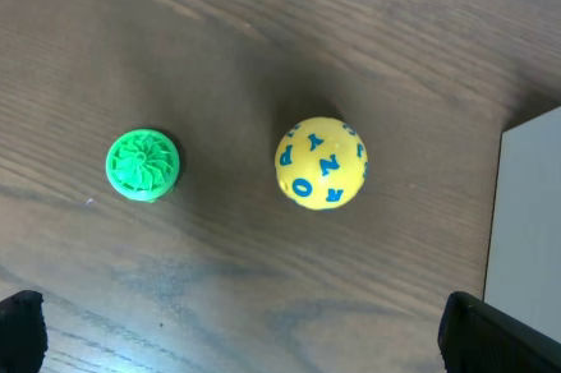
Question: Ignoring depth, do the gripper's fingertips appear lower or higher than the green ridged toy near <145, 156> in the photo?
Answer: In the photo, the gripper's fingertips appear lower than the green ridged toy near <145, 156>.

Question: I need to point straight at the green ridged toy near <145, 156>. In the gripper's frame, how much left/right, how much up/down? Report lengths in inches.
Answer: Go 2.5 inches left and 2.0 inches down.

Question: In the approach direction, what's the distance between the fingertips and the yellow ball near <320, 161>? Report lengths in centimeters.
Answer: About 17.1 centimeters.

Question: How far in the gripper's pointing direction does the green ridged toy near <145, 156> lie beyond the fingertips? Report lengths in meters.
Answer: 0.196 meters in the pointing direction.

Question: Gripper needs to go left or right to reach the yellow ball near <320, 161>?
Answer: Right, as far as I can tell.

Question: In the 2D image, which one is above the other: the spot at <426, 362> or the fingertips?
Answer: The fingertips appear above the spot at <426, 362> in the 2D image.

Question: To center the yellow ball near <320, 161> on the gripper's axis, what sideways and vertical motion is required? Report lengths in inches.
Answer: It's 2.1 inches right and 1.7 inches down.

